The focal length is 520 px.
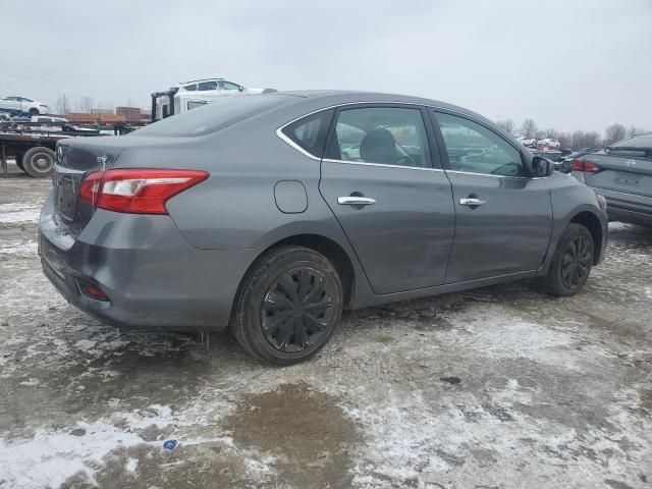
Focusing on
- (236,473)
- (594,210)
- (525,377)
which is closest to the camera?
(236,473)

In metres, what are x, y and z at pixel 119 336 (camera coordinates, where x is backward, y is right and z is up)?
(-3.17, -1.25, -0.56)

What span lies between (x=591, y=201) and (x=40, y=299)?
14.5 ft

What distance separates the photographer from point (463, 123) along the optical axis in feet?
12.1

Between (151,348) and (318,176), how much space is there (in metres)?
1.41

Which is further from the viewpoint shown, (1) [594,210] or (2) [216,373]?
(1) [594,210]

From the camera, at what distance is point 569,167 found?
7832 mm

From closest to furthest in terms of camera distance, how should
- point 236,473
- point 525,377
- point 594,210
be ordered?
point 236,473, point 525,377, point 594,210

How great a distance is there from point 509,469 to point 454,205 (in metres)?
1.74

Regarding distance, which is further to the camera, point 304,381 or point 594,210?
point 594,210

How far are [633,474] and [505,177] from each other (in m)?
2.23

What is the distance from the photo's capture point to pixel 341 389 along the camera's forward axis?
2.68 m

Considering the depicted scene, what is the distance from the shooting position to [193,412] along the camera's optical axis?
2426 millimetres

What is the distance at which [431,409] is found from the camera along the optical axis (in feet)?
8.30

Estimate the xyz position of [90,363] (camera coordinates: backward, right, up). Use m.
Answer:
(-2.85, -1.29, -0.65)

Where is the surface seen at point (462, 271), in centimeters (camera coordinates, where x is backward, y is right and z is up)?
(-355, 93, -18)

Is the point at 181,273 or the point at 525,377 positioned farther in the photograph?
the point at 525,377

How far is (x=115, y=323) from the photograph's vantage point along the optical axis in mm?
2439

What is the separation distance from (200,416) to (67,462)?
0.56 meters

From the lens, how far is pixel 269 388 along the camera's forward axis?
267 cm

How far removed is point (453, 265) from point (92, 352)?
7.52 feet

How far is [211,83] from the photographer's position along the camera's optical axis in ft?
60.5

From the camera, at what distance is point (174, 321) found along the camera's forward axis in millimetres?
2520
